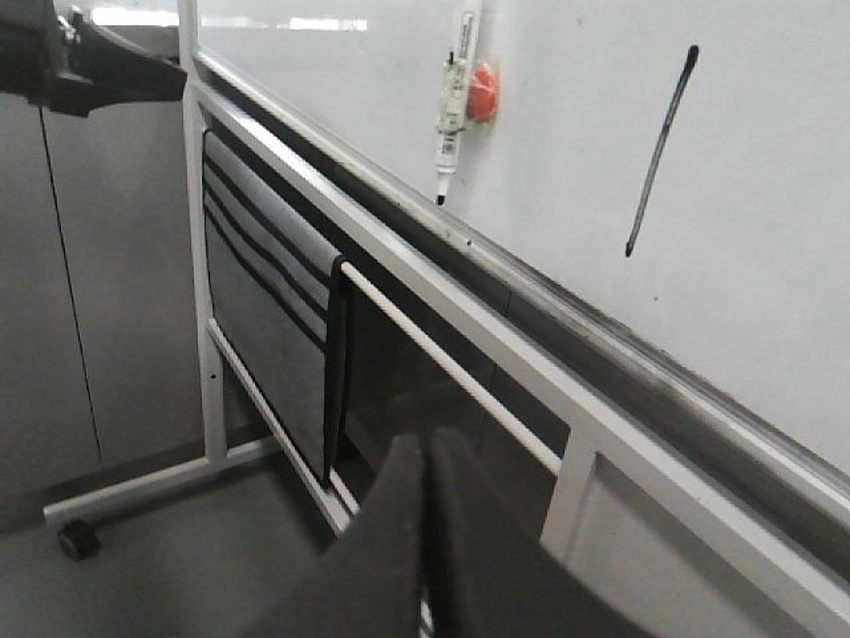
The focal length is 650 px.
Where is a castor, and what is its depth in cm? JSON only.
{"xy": [75, 540], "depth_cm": 109.2}
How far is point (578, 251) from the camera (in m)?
0.339
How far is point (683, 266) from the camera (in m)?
0.290
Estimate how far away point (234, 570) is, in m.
1.109
